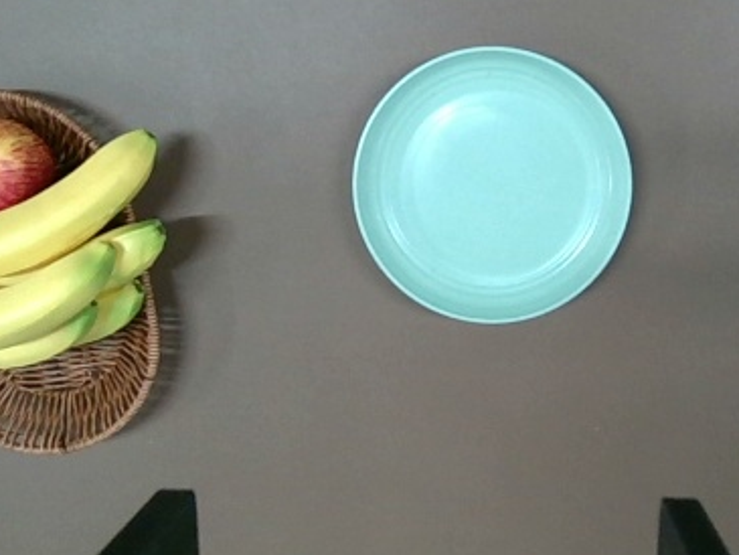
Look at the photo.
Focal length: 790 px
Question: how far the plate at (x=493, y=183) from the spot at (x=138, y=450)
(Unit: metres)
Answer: 0.365

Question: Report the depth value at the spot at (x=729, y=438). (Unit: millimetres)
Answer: 592

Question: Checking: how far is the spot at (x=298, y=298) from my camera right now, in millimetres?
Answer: 622

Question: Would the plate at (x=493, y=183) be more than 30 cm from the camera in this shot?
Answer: Yes.

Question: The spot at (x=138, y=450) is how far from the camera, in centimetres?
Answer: 67.9

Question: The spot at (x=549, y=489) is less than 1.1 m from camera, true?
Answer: Yes.

